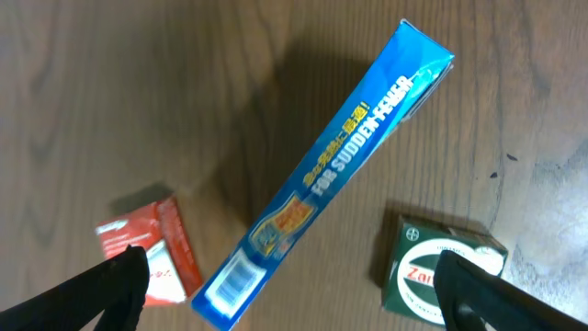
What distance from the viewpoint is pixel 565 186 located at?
18.7cm

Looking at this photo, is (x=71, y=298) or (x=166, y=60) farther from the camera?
(x=166, y=60)

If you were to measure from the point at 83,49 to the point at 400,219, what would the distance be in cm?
33.6

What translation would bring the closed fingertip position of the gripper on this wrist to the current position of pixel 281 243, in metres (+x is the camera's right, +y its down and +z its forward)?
(-0.004, 0.001, 0.040)

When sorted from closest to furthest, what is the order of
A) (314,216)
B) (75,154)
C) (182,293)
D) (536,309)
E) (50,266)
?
(536,309)
(314,216)
(182,293)
(75,154)
(50,266)

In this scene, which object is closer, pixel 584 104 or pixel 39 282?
pixel 584 104

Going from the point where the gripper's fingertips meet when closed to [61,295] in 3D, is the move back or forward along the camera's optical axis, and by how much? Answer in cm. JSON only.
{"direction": "back", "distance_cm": 3.2}

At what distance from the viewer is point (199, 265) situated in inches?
10.82

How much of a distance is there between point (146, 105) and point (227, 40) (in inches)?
3.92

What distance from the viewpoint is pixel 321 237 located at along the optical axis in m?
0.237

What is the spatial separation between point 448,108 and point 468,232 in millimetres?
85

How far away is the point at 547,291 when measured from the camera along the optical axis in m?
0.195

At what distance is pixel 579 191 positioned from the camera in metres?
0.185

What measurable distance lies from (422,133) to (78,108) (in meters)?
0.327

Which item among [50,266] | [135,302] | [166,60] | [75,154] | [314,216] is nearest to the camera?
[135,302]

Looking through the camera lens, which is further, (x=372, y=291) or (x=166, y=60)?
(x=166, y=60)

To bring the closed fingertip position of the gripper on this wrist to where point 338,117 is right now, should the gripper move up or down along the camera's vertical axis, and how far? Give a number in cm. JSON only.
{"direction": "up", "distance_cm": 5.4}

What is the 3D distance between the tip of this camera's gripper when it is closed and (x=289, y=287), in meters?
0.168

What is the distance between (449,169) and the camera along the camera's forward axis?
206 mm

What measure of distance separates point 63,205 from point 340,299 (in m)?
0.305

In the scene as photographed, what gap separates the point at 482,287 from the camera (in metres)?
0.073

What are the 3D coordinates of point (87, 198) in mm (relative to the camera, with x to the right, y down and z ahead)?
(-213, 36, 310)

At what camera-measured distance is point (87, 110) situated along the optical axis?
30.0 centimetres

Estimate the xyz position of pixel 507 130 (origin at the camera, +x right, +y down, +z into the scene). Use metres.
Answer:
(0.142, -0.022, 0.194)

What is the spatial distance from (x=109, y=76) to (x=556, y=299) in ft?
1.320

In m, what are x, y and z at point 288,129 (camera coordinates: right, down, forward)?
(-0.002, -0.028, 0.237)

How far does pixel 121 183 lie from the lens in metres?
0.294
